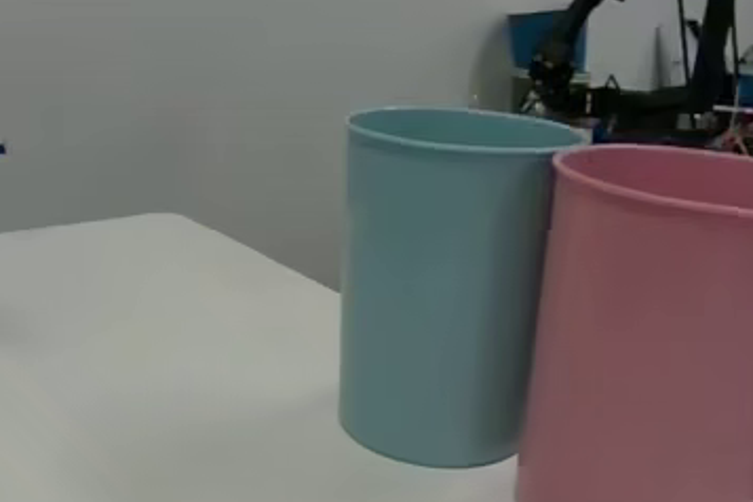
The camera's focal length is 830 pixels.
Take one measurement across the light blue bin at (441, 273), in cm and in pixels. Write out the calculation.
Physical span ≈ 26.8 cm
Opposite edges: (450, 466), (466, 109)
Span in pixels = √((466 - 450)² + (466 - 109)²) = 357 px
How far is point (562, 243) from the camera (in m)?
0.453
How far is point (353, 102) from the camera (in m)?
1.895
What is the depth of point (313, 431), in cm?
61.7
